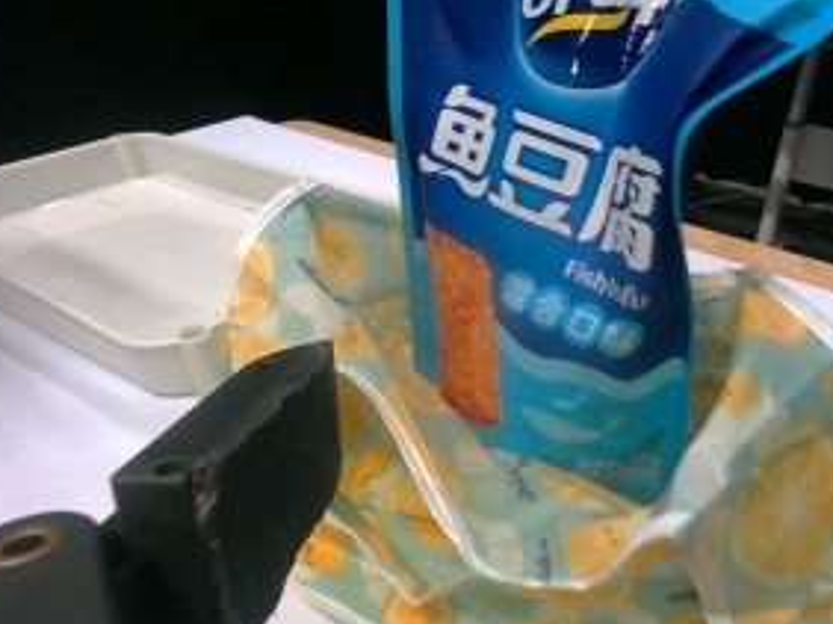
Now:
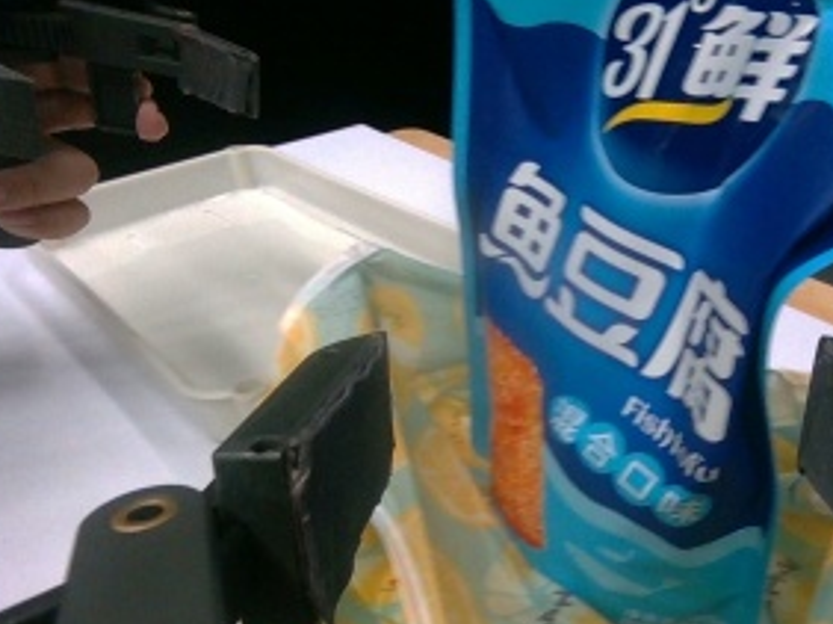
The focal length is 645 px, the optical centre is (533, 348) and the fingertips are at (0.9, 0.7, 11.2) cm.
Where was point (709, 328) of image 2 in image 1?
[630, 182]
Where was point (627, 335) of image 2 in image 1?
[561, 211]
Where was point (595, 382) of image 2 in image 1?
[538, 255]
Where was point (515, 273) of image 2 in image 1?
[456, 181]
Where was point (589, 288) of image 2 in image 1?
[526, 176]
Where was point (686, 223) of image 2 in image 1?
[602, 111]
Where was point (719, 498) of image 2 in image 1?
[649, 326]
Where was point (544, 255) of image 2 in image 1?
[482, 160]
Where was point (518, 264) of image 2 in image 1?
[458, 173]
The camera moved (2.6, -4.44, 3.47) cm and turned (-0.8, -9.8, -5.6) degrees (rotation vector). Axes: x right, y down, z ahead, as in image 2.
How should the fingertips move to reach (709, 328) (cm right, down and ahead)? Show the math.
Same point in image 1: (630, 182)
Lens distortion: small
With the camera's turn undone = (630, 182) rotated by (0.8, 9.8, 5.6) degrees = (765, 181)
Parallax in y = 181 - 328 = -147 px
Pixels from centre = 181 - 348 = -167 px
Depth = (focal length * move down - pixels from centre * move ahead) / parallax = (645 * (-4.44) - (-167) * 3.47) / (-147) = (-2863.8 - (-579.49)) / (-147) = -2284.31 / (-147) = 15.5 cm
Right of the camera = (x - centre x) * depth / focal length = (709 - 533) * 15.5 / 645 = 4.2 cm
Down from the camera = (y - centre y) * depth / focal length = (328 - 348) * 15.5 / 645 = -0.5 cm
Offset = (right, down, depth) - fingertips = (4.2, -0.5, 15.5) - (0.9, 0.7, 11.2) = (3.3, -1.2, 4.3) cm
Between the fingers? no
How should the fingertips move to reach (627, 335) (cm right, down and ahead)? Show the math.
Same point in image 1: (561, 211)
Lens distortion: small
With the camera's turn undone = (561, 211) rotated by (0.8, 9.8, 5.6) degrees = (688, 207)
Parallax in y = 207 - 335 = -128 px
Pixels from centre = 207 - 348 = -141 px
Depth = (focal length * move down - pixels from centre * move ahead) / parallax = (645 * (-4.44) - (-141) * 3.47) / (-128) = (-2863.8 - (-489.27)) / (-128) = -2374.53 / (-128) = 18.6 cm
Right of the camera = (x - centre x) * depth / focal length = (627 - 533) * 18.6 / 645 = 2.7 cm
Down from the camera = (y - centre y) * depth / focal length = (335 - 348) * 18.6 / 645 = -0.4 cm
Offset = (right, down, depth) - fingertips = (2.7, -0.4, 18.6) - (0.9, 0.7, 11.2) = (1.8, -1.1, 7.4) cm
Between the fingers? no
